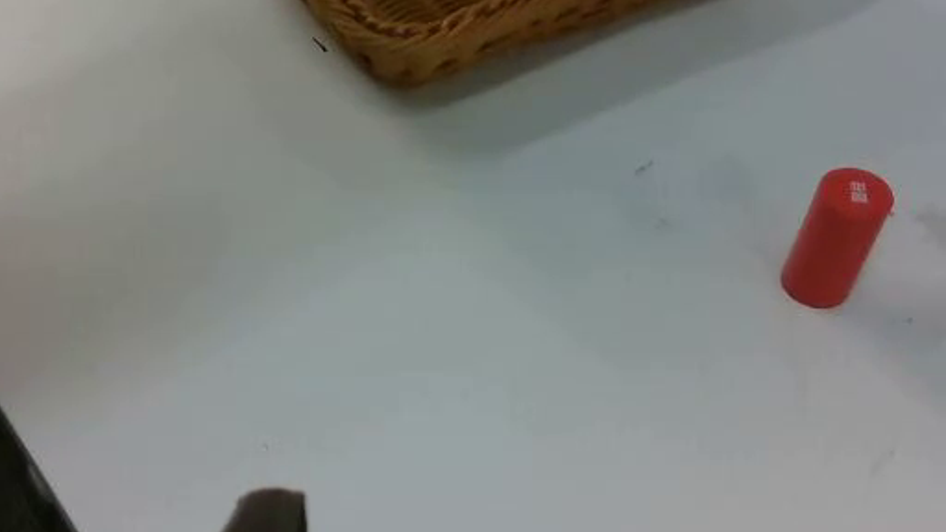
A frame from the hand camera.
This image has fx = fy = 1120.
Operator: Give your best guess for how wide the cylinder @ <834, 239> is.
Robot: 3 centimetres
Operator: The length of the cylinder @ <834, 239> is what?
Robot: 6 centimetres
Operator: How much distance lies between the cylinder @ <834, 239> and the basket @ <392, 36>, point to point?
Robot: 21 centimetres
